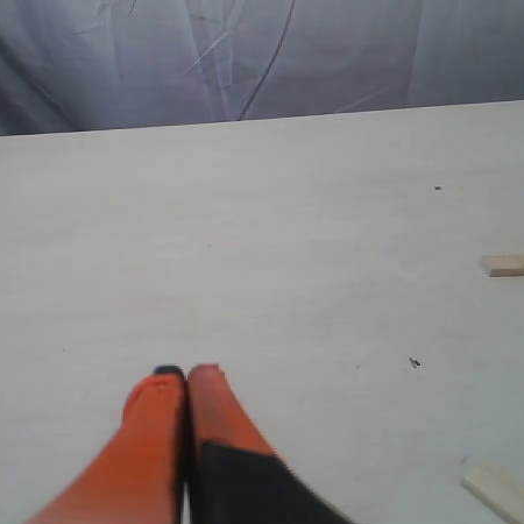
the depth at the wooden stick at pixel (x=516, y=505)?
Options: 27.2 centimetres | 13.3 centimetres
27.2 centimetres
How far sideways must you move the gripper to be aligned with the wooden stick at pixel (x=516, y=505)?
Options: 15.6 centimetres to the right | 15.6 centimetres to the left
15.6 centimetres to the right
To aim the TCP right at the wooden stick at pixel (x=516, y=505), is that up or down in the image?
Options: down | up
down
